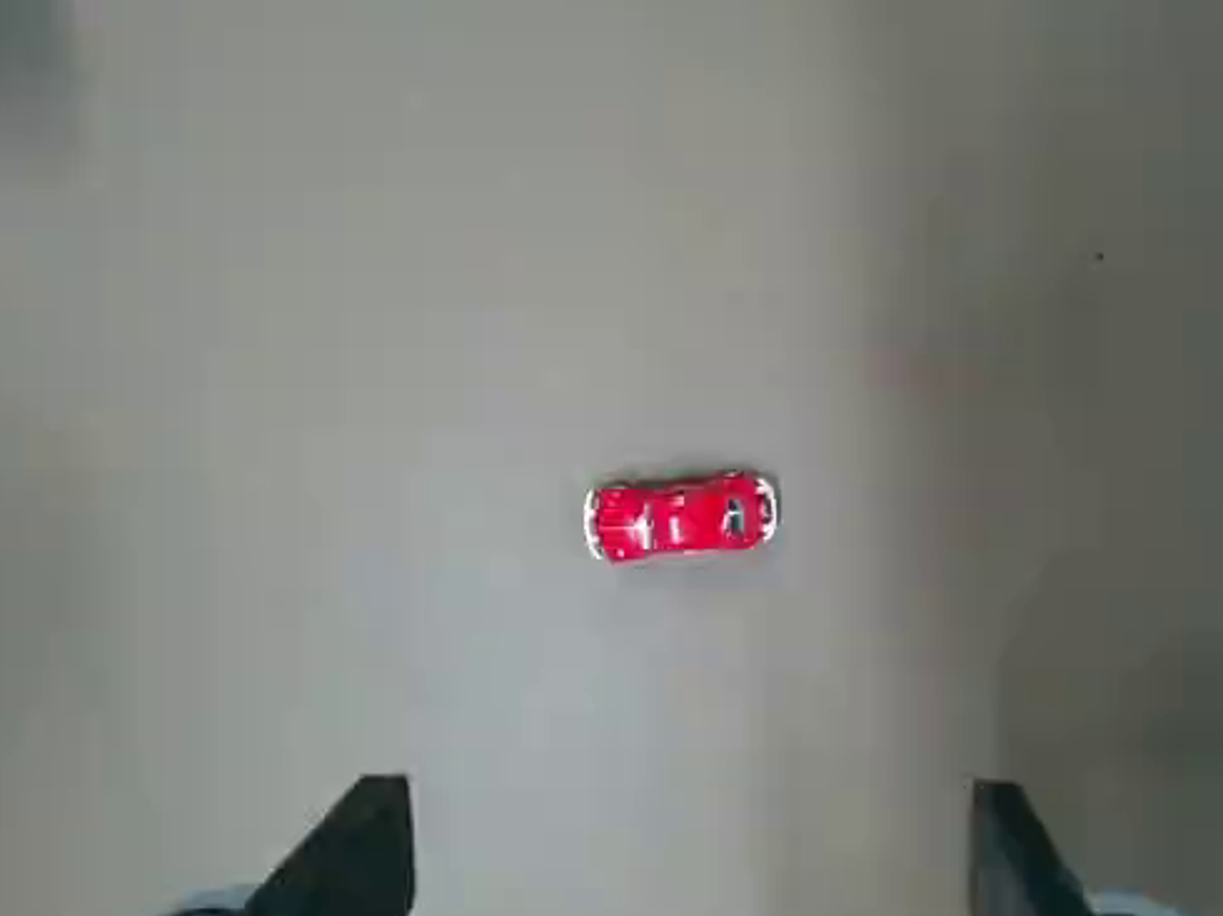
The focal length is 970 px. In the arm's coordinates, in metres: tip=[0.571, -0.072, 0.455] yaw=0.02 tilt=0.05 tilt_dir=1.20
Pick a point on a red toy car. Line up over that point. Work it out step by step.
Red toy car: at (725, 512)
Where the gripper would land: (733, 510)
Gap right in the image: about -0.005 m
Gap up in the image: about -0.001 m
Image right, in the arm's axes = (cos(yaw), sin(yaw)) = (cos(0.02), sin(0.02)) = (1.000, 0.020)
Image up, in the arm's axes = (-sin(yaw), cos(yaw)) = (-0.020, 1.000)
Move = gap right * image right + gap up * image up = -0.005 * (1.000, 0.020) + (-0.001) * (-0.020, 1.000) = (-0.005, -0.001) m
Target = tip + move = (0.571, -0.072) + (-0.005, -0.001) = (0.566, -0.073) m
Length of the move = sqrt((-0.005)^2 + (-0.001)^2) = 0.005 m
Lined up already (within 0.02 m)? 0.005 < 0.02, so yes
